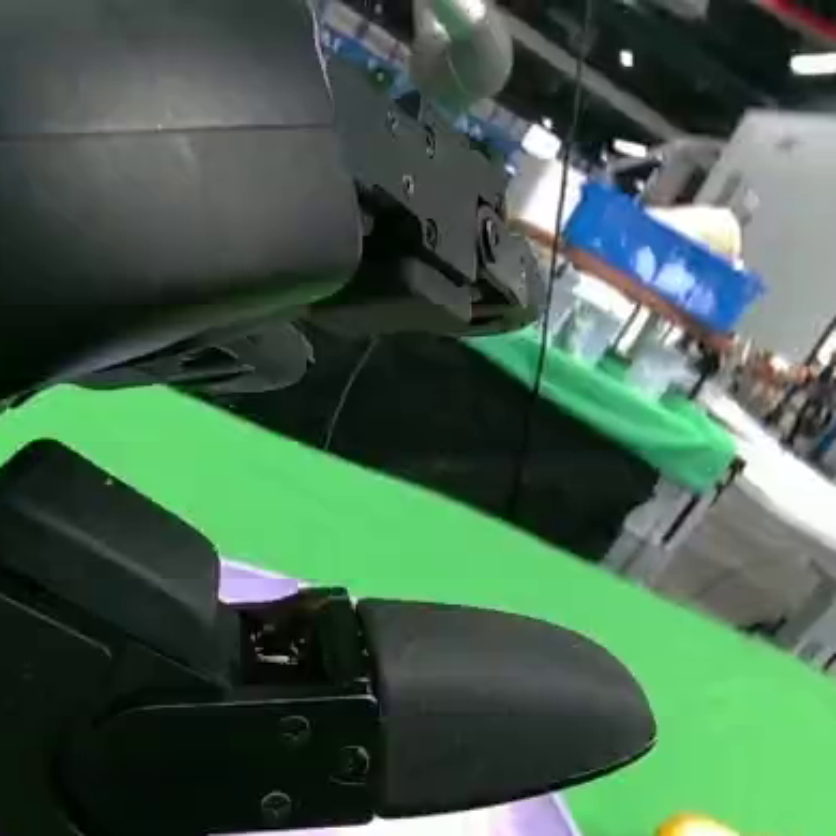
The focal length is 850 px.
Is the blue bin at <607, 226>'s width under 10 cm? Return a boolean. true
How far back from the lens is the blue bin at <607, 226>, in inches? 37.8 in, roughly.
